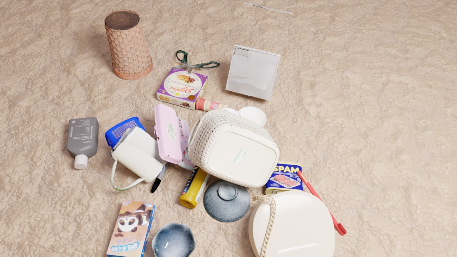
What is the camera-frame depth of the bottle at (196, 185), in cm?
96.6
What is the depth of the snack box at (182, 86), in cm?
119.5
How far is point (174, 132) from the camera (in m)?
0.985
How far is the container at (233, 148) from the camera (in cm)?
91.2
